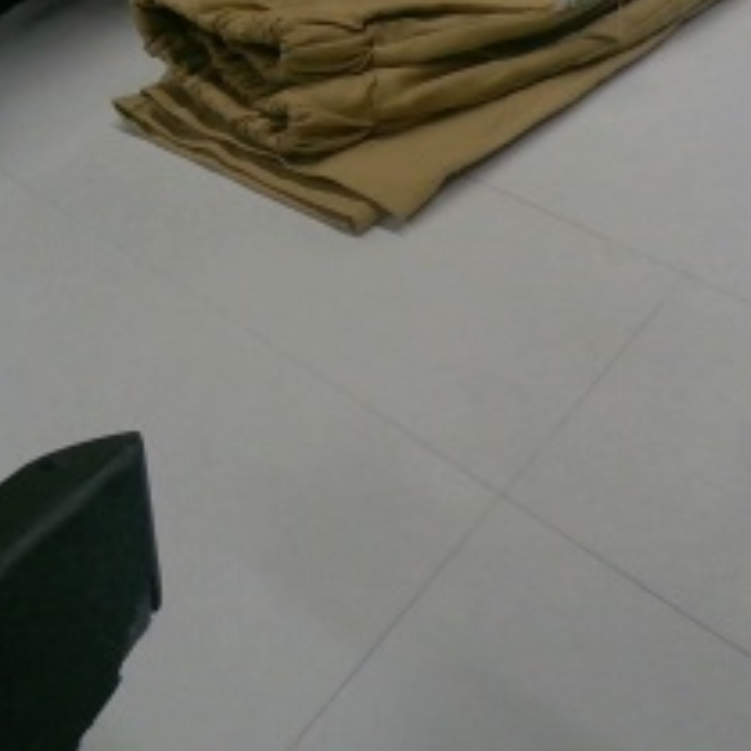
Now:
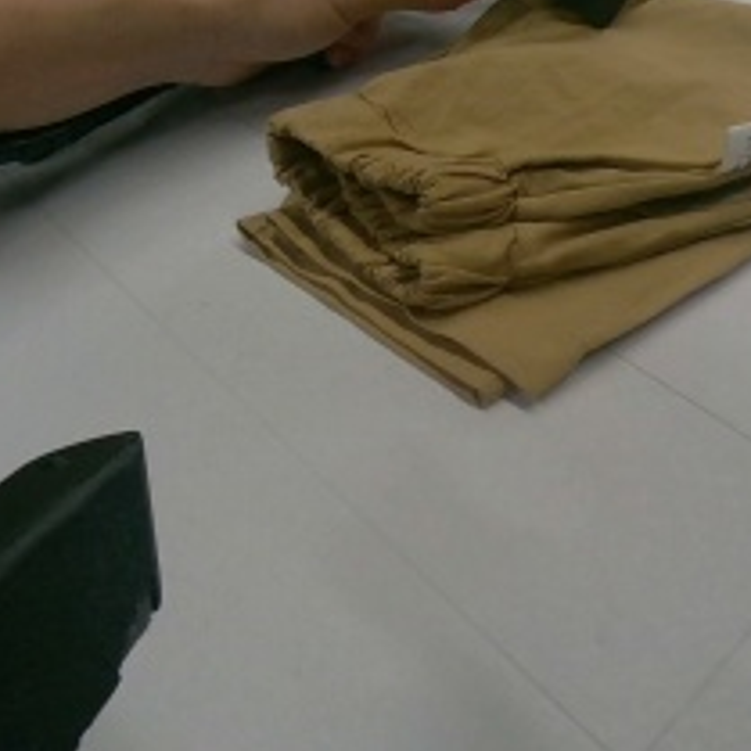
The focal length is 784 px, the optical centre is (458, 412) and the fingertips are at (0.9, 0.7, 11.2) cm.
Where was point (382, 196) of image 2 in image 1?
[249, 56]
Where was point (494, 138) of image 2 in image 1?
[350, 5]
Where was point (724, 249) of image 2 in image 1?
[566, 84]
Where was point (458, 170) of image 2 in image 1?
[313, 18]
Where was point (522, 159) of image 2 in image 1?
[375, 9]
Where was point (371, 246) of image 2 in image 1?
[243, 104]
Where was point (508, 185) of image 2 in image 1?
[364, 34]
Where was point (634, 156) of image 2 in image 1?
[476, 2]
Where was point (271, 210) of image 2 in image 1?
[147, 86]
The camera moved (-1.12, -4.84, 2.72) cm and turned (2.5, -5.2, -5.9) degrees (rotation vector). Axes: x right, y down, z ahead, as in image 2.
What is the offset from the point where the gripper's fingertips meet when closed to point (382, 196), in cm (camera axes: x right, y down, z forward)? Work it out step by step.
In image 1: (249, 56)
Lens distortion: small
With the camera's turn undone = (249, 56) rotated by (-2.5, 5.2, 5.9) degrees = (361, 87)
Disparity in y = 87 - 196 = -109 px
Pixels from centre = 87 - 412 = -325 px
Depth = (focal length × move down - pixels from centre × move ahead) / disparity = (784 × (-4.84) - (-325) × 2.72) / (-109) = (-3794.56 - (-884)) / (-109) = -2910.56 / (-109) = 26.7 cm
Right of the camera = (x - centre x) × depth / focal length = (382 - 458) × 26.7 / 784 = -2.6 cm
Down from the camera = (y - centre y) × depth / focal length = (196 - 412) × 26.7 / 784 = -7.4 cm
From the fingertips = (right, down, depth) - fingertips = (-2.6, -7.4, 26.7) - (0.9, 0.7, 11.2) = (-3.5, -8.1, 15.5) cm
Between the fingers? no
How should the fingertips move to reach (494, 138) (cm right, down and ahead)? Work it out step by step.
In image 1: (350, 5)
Lens distortion: small
With the camera's turn undone = (350, 5) rotated by (-2.5, 5.2, 5.9) degrees = (463, 45)
Disparity in y = 45 - 138 = -93 px
Pixels from centre = 45 - 412 = -367 px
Depth = (focal length × move down - pixels from centre × move ahead) / disparity = (784 × (-4.84) - (-367) × 2.72) / (-93) = (-3794.56 - (-998.24)) / (-93) = -2796.32 / (-93) = 30.1 cm
Right of the camera = (x - centre x) × depth / focal length = (494 - 458) × 30.1 / 784 = 1.4 cm
Down from the camera = (y - centre y) × depth / focal length = (138 - 412) × 30.1 / 784 = -10.5 cm
From the fingertips = (right, down, depth) - fingertips = (1.4, -10.5, 30.1) - (0.9, 0.7, 11.2) = (0.5, -11.2, 18.9) cm
Between the fingers? no
